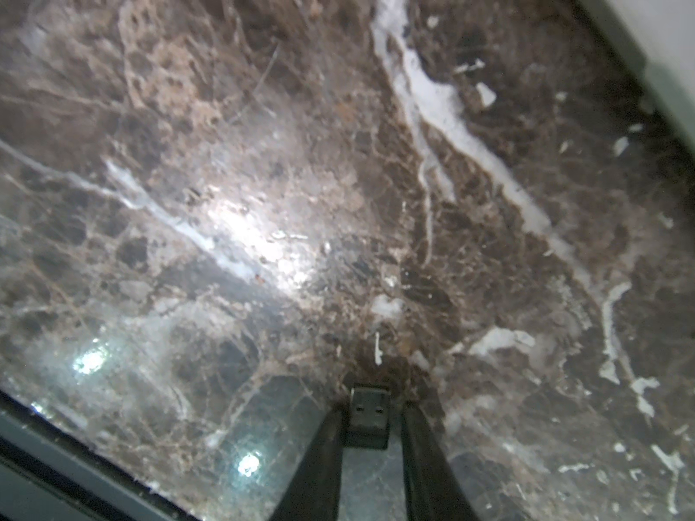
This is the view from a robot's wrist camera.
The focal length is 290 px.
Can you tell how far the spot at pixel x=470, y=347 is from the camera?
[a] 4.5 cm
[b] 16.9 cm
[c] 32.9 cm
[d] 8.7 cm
d
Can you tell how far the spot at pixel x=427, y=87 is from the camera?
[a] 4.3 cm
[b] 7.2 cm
b
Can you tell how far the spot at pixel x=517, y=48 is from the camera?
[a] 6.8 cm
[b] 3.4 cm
a
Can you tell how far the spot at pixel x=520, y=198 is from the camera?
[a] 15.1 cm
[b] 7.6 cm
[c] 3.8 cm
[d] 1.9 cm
b
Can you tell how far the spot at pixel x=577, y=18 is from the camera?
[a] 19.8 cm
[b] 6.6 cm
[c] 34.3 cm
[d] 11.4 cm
b
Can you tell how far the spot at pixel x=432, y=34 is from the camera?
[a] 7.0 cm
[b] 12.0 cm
a
